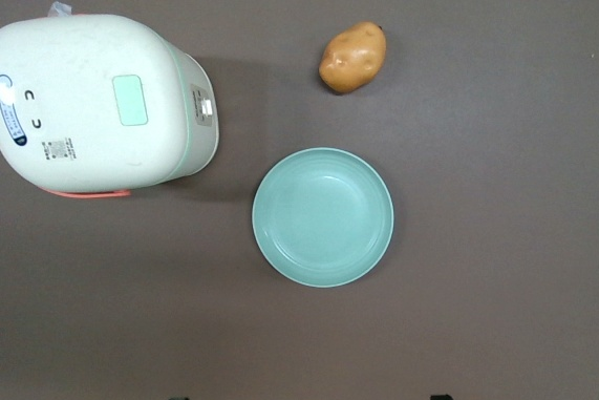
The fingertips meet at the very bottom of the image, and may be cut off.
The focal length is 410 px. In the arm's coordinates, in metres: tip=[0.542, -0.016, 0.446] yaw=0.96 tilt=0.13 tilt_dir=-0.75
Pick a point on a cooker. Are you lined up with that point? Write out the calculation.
Cooker: pixel (100, 100)
Going straight down, the gripper lands at: (339, 211)
Offset right in the image ≈ -0.217 m
Offset up in the image ≈ 0.139 m
Image right, in the arm's axes = (cos(yaw), sin(yaw)) = (cos(0.96), sin(0.96)) = (0.574, 0.819)
Image up, in the arm's axes = (-sin(yaw), cos(yaw)) = (-0.819, 0.574)
Move = offset right × image right + offset up × image up = -0.217 × (0.574, 0.819) + 0.139 × (-0.819, 0.574) = (-0.238, -0.098) m
Target = tip + move = (0.542, -0.016) + (-0.238, -0.098) = (0.304, -0.114) m
Distance to move = √((-0.238)² + (-0.098)²) = 0.257 m
Lined up (within 0.02 m)? 0.257 ≥ 0.02, so no
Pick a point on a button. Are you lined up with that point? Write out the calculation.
Button: pixel (131, 100)
Going straight down, the gripper lands at: (339, 211)
Offset right in the image ≈ -0.188 m
Offset up in the image ≈ 0.137 m
Image right, in the arm's axes = (cos(yaw), sin(yaw)) = (cos(0.96), sin(0.96)) = (0.574, 0.819)
Image up, in the arm's axes = (-sin(yaw), cos(yaw)) = (-0.819, 0.574)
Move = offset right × image right + offset up × image up = -0.188 × (0.574, 0.819) + 0.137 × (-0.819, 0.574) = (-0.220, -0.075) m
Target = tip + move = (0.542, -0.016) + (-0.220, -0.075) = (0.322, -0.091) m
Distance to move = √((-0.220)² + (-0.075)²) = 0.232 m
Lined up (within 0.02 m)? 0.232 ≥ 0.02, so no
